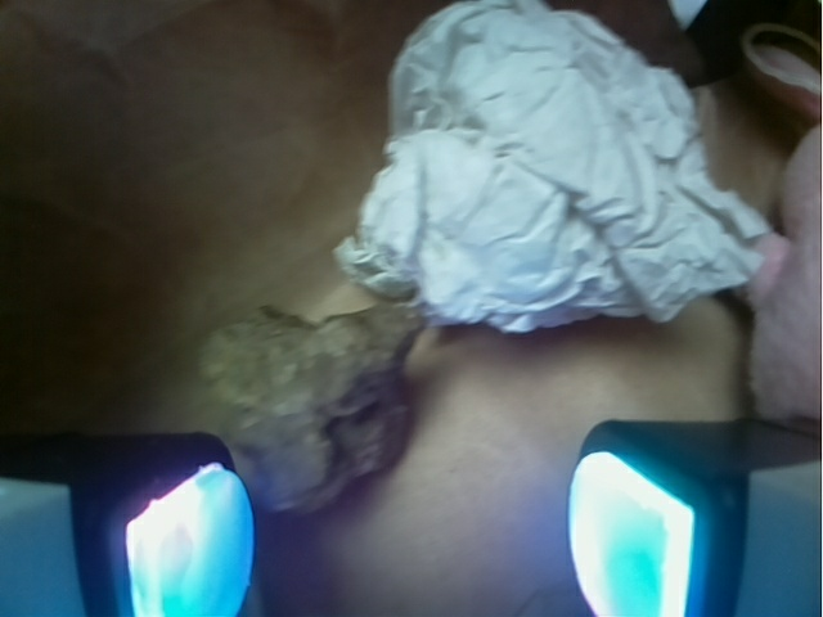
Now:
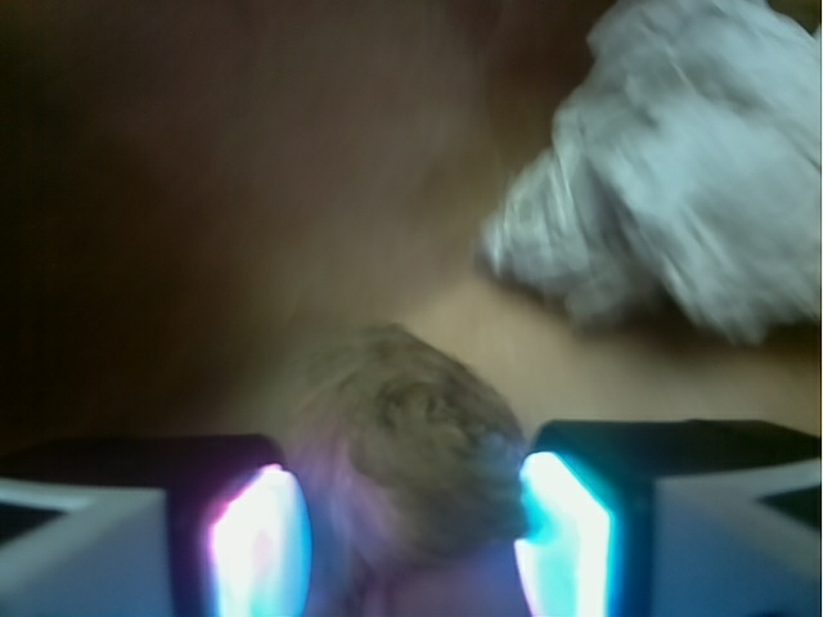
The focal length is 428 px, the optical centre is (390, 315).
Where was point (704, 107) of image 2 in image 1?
[434, 143]
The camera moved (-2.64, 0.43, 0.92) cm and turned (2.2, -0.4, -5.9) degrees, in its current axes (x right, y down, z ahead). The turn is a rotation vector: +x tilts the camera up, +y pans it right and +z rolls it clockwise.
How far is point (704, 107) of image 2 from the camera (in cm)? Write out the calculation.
Same point in image 1: (434, 143)
Lens distortion: too large to triangulate
Estimated depth: about 4.3 cm
